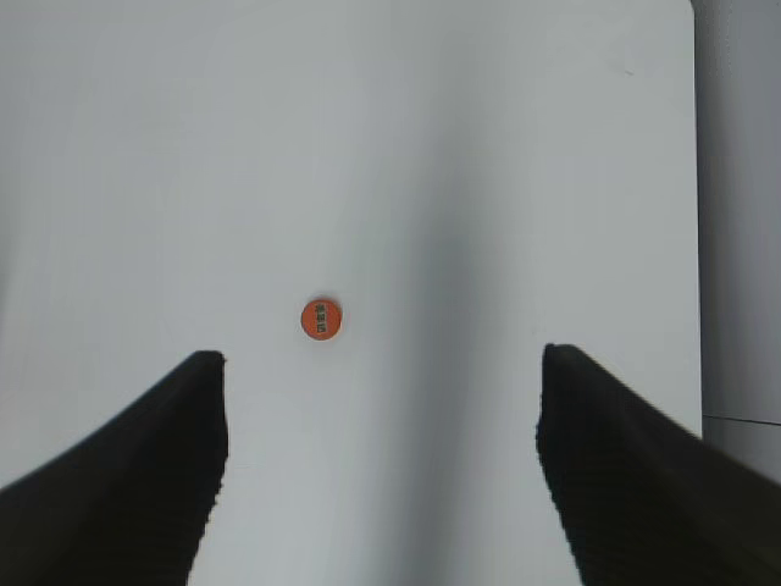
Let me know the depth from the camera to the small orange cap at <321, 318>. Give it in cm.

42.8 centimeters

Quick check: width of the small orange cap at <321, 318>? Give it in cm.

2.8 centimeters

